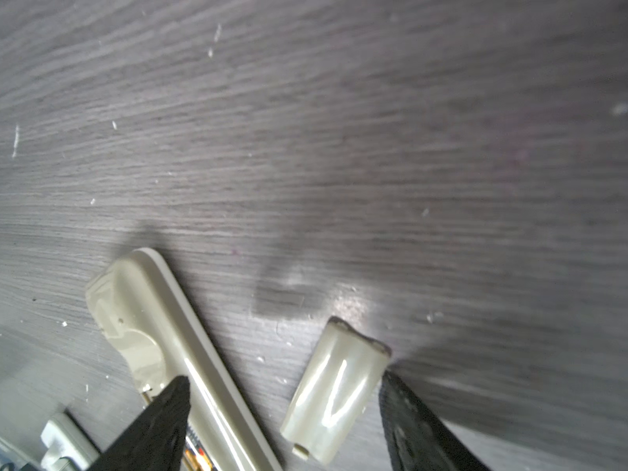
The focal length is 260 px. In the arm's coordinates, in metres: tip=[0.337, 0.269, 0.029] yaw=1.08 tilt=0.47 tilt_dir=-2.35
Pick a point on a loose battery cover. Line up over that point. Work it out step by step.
Loose battery cover: at (335, 387)
Spot straight below the gripper: (301, 357)
Gap right in the image ≈ 0.016 m
Gap up in the image ≈ -0.003 m
Image right, in the arm's axes = (cos(yaw), sin(yaw)) = (cos(1.08), sin(1.08)) = (0.471, 0.882)
Image up, in the arm's axes = (-sin(yaw), cos(yaw)) = (-0.882, 0.471)
Move = gap right * image right + gap up * image up = 0.016 * (0.471, 0.882) + (-0.003) * (-0.882, 0.471) = (0.010, 0.013) m
New position = tip + move = (0.337, 0.269) + (0.010, 0.013) = (0.347, 0.282) m
Distance to move = sqrt(0.010^2 + 0.013^2) = 0.016 m
Lined up before moving (within 0.02 m)? 0.016 < 0.02, so yes
